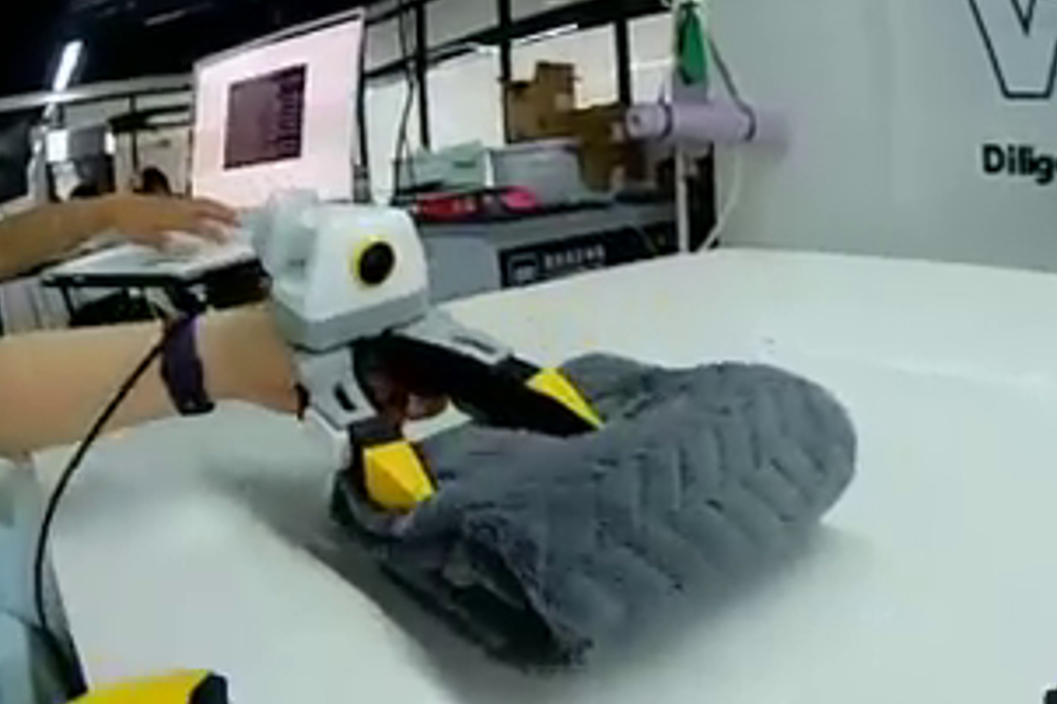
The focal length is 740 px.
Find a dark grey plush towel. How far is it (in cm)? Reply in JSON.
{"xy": [551, 548], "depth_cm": 23.0}
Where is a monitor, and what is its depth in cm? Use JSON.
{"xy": [271, 127], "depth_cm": 77.7}
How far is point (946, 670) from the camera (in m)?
0.211
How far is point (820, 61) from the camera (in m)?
2.591
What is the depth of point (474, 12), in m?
4.303
